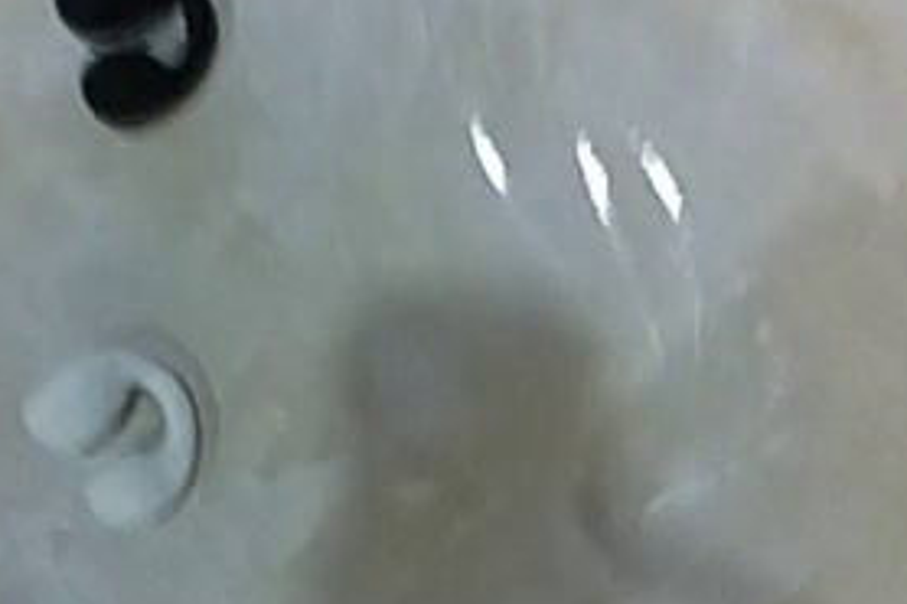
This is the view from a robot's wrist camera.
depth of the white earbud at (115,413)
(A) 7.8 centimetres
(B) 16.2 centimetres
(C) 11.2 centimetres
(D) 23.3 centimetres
(B) 16.2 centimetres
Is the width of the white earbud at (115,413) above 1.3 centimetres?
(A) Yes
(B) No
(A) Yes
